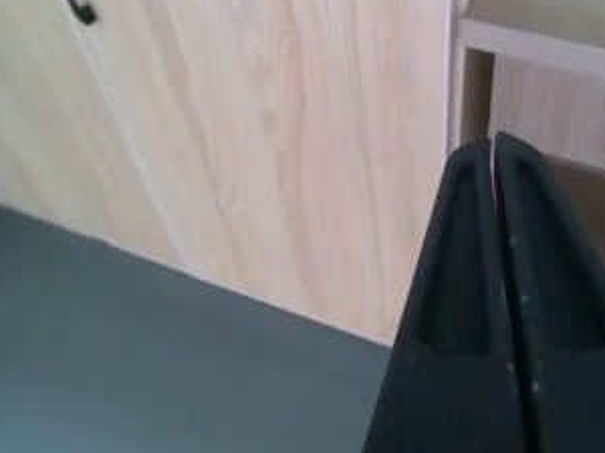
the surface at 226,31 depth estimate: 68 centimeters
the surface at 119,315 depth value: 122 centimeters
depth reading for the surface at 293,294: 104 centimeters
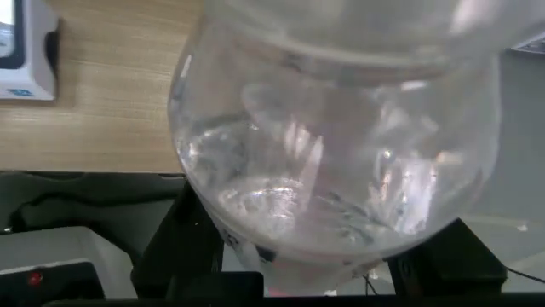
the surface at 90,165 depth estimate: 35 centimeters
the surface at 160,14 depth value: 39 centimeters
depth reading for the surface at 90,201: 99 centimeters
